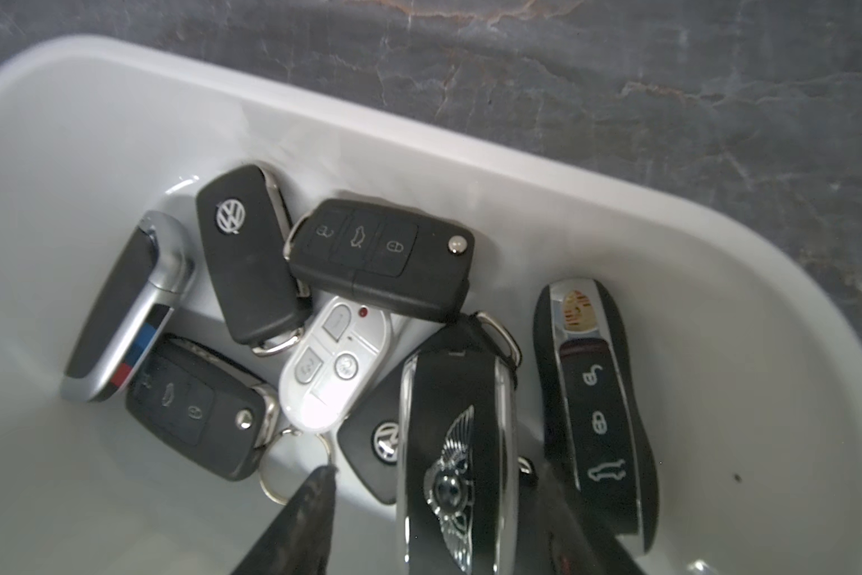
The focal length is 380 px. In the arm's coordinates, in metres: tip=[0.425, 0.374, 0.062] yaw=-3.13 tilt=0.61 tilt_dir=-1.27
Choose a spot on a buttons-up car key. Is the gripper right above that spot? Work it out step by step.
Buttons-up car key: at (596, 438)
Spot straight below the gripper: (448, 455)
Error right in the image ≈ 0.043 m
Error up in the image ≈ 0.003 m
Image right, in the arm's axes = (cos(yaw), sin(yaw)) = (cos(-3.13), sin(-3.13)) = (-1.000, -0.012)
Image up, in the arm's axes = (-sin(yaw), cos(yaw)) = (0.012, -1.000)
Move = error right * image right + error up * image up = 0.043 * (-1.000, -0.012) + 0.003 * (0.012, -1.000) = (-0.043, -0.004) m
Goal = tip + move = (0.425, 0.374) + (-0.043, -0.004) = (0.382, 0.370) m
Length of the move = sqrt((-0.043)^2 + (-0.004)^2) = 0.043 m
Lined up (within 0.02 m)? 0.043 >= 0.02, so no
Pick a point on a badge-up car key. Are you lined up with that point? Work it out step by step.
Badge-up car key: at (147, 284)
Spot straight below the gripper: (448, 455)
Error right in the image ≈ -0.116 m
Error up in the image ≈ 0.046 m
Image right, in the arm's axes = (cos(yaw), sin(yaw)) = (cos(-3.13), sin(-3.13)) = (-1.000, -0.012)
Image up, in the arm's axes = (-sin(yaw), cos(yaw)) = (0.012, -1.000)
Move = error right * image right + error up * image up = -0.116 * (-1.000, -0.012) + 0.046 * (0.012, -1.000) = (0.117, -0.045) m
Goal = tip + move = (0.425, 0.374) + (0.117, -0.045) = (0.542, 0.329) m
Length of the move = sqrt(0.117^2 + (-0.045)^2) = 0.125 m
Lined up (within 0.02 m)? 0.125 >= 0.02, so no
